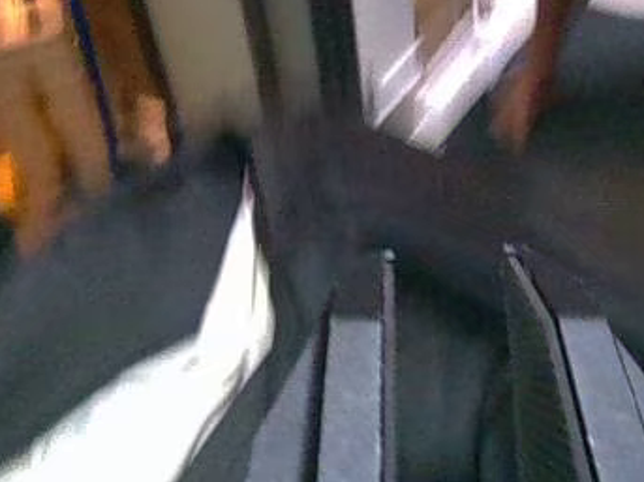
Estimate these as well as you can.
Could you estimate how far the spot at (357, 274) is from the camera? Use a full sentence.

The z-distance from the camera to the spot at (357, 274) is 3.9 inches.

Out of the spot at (586, 407) and the spot at (258, 301), which is closer in? Use a full sentence.

The spot at (586, 407) and the spot at (258, 301) differ in depth, and the closer of them is the spot at (586, 407).

Say the depth of the spot at (598, 406). Use a full sentence.

Looking through the camera, the spot at (598, 406) is about 3.0 inches away.

